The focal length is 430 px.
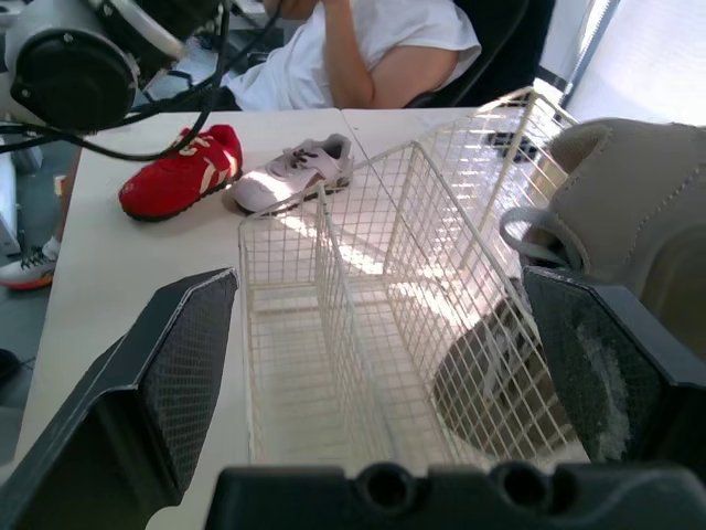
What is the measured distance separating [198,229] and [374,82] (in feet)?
2.11

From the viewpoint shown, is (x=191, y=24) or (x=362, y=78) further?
(x=362, y=78)

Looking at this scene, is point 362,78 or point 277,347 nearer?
point 277,347

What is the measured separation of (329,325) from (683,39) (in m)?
0.90

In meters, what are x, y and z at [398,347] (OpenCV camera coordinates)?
(0.044, 0.077, 0.407)

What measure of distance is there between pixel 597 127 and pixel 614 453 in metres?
0.11

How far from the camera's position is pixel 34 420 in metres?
0.32

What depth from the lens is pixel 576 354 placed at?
0.08 metres

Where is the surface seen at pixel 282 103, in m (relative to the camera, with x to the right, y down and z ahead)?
(-0.160, -0.374, 0.985)

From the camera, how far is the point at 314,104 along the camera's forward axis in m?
0.97

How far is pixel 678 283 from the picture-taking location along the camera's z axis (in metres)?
0.13

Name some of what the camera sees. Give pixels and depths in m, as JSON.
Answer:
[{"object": "white shoe", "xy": [292, 178], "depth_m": 0.503}]

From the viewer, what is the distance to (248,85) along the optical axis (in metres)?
1.03

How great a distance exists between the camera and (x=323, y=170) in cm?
51.6

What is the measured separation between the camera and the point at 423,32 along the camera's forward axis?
2.920 ft

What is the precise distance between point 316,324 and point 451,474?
1.223 feet

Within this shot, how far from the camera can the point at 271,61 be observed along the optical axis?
996mm

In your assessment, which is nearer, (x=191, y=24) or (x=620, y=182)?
(x=620, y=182)
